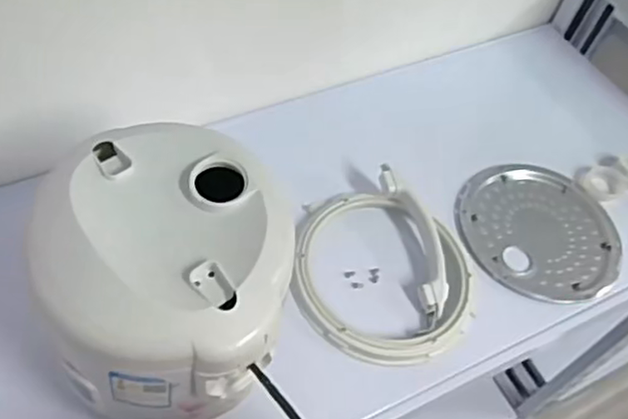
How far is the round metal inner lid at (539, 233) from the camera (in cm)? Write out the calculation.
Edges: (459, 233), (619, 233)
True span ~ 18.7 cm
Apparent span = 619 - 459 = 160 px
Focal length ~ 640 px
Depth = focal length * true span / apparent span = 640 * 18.7 / 160 = 74.8 cm
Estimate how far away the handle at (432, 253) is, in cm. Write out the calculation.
Edges: (382, 164), (434, 324)
True span ~ 18.2 cm
Apparent span = sqrt((434 - 382)**2 + (324 - 164)**2) = 168 px
Depth = focal length * true span / apparent span = 640 * 18.2 / 168 = 69.3 cm
